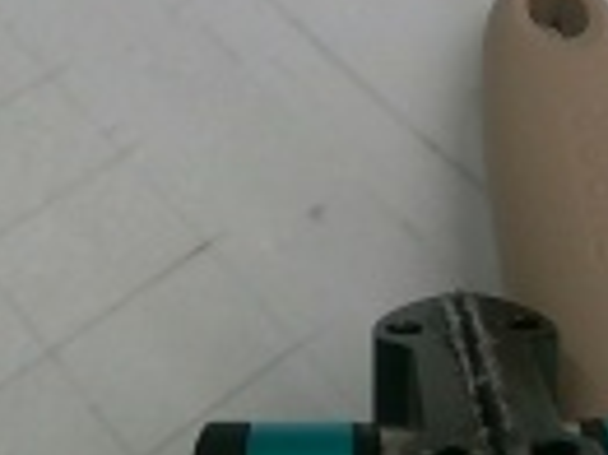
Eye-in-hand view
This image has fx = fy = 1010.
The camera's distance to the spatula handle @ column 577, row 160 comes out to 99 mm.
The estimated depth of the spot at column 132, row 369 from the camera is 122 mm.
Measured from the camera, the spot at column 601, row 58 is 113 mm away.
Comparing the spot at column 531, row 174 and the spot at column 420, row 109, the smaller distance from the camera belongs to the spot at column 531, row 174.
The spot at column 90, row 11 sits 157 mm from the camera.
